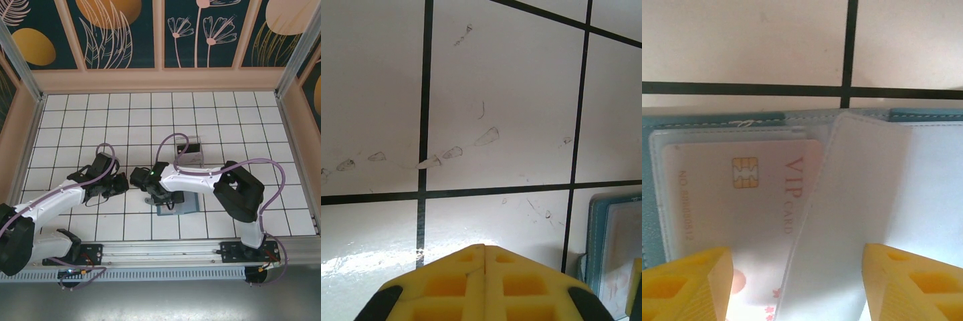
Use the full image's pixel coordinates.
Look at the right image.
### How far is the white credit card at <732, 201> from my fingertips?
3.1 centimetres.

